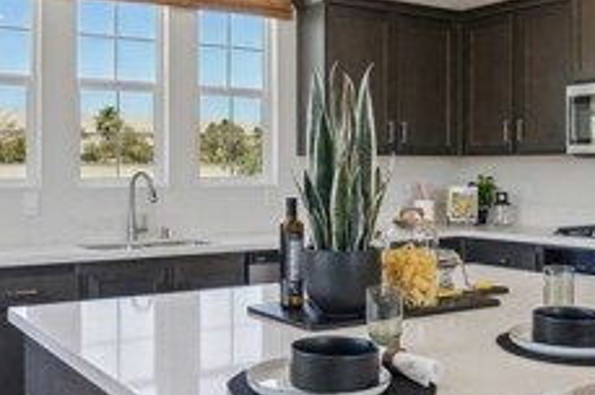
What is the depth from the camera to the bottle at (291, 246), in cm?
221.2
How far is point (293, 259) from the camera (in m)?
2.182
